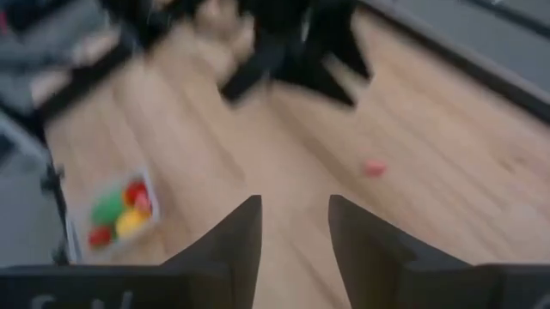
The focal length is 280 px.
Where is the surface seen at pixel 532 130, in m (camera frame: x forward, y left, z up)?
(0.400, -0.376, 0.037)

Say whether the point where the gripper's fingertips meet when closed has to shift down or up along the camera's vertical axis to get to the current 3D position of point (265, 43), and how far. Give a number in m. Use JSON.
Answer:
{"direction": "up", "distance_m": 0.092}

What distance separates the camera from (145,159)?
0.564 metres

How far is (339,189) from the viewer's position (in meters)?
0.439

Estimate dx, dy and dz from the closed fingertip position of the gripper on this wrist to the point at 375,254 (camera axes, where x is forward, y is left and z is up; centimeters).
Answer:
(-4.0, -1.5, -0.6)

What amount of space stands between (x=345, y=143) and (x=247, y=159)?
0.171 meters

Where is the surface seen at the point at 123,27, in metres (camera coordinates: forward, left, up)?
(0.708, 0.383, 0.330)

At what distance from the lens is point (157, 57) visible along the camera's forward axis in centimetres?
67.4

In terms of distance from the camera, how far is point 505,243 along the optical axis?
359 mm

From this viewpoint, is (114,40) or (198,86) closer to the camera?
(198,86)

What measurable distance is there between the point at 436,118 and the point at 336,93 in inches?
11.43

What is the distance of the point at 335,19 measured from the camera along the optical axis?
24.6 centimetres

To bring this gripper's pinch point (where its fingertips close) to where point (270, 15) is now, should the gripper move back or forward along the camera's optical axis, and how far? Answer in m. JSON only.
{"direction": "forward", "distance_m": 0.103}

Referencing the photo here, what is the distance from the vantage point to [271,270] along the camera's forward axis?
41.7cm

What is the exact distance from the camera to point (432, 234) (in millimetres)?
383

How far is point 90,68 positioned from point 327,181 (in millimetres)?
652

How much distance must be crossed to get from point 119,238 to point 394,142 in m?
0.509

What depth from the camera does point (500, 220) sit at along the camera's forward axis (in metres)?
0.370

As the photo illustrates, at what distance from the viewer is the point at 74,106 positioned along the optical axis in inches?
27.26

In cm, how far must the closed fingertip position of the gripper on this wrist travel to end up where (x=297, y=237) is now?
33.6

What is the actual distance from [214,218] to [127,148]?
0.270 metres

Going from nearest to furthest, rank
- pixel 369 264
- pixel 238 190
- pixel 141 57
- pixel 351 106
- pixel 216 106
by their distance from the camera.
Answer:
pixel 369 264
pixel 351 106
pixel 238 190
pixel 216 106
pixel 141 57

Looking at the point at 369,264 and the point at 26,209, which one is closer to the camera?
the point at 369,264

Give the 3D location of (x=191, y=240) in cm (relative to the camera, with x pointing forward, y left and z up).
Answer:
(46.7, 13.7, -14.2)

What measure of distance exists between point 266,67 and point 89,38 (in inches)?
33.08

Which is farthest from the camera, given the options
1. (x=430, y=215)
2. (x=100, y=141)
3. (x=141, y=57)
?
(x=141, y=57)

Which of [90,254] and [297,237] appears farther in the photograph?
[90,254]
